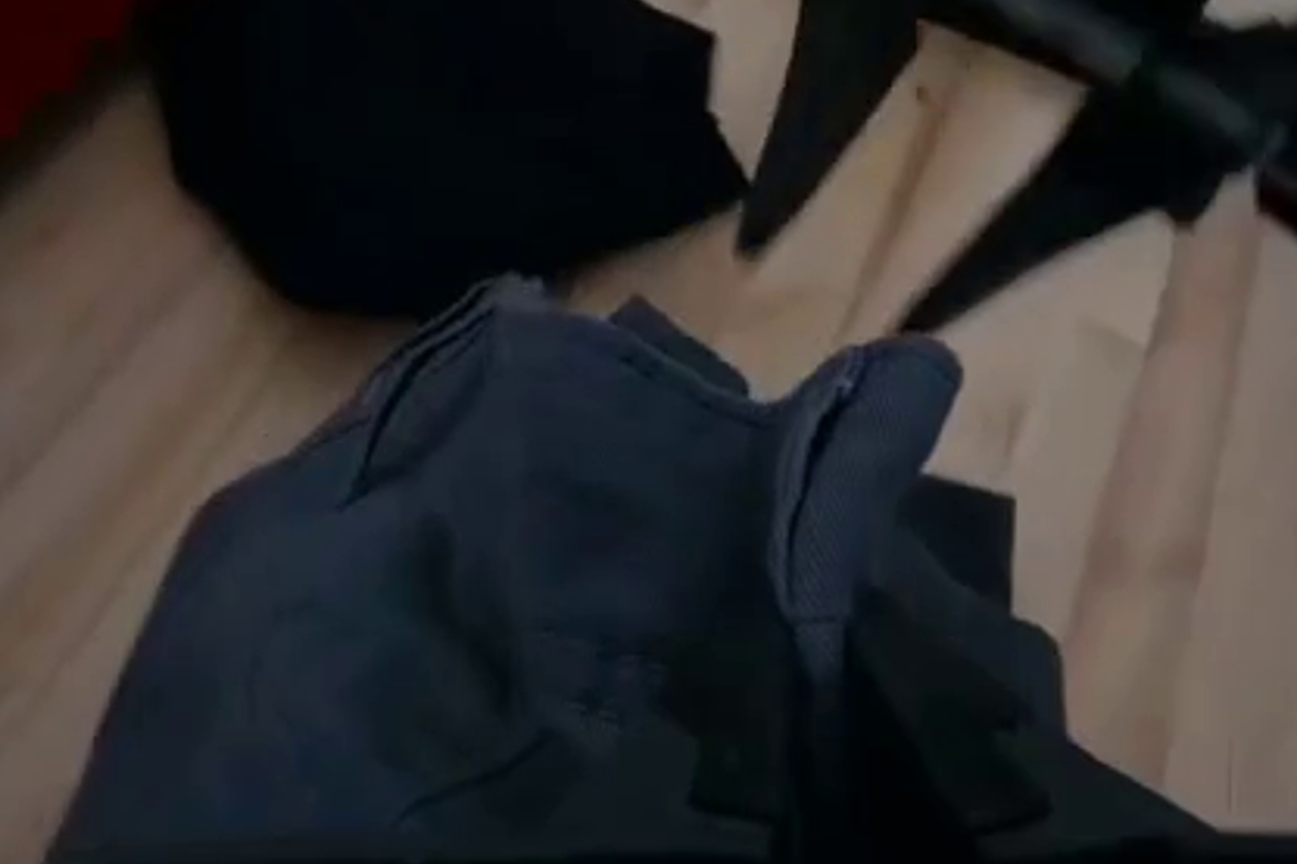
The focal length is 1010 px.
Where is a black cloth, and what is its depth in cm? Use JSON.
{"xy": [438, 104], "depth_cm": 42.4}
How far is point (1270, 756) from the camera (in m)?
0.403
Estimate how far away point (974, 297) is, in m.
0.227
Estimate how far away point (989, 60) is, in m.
0.571
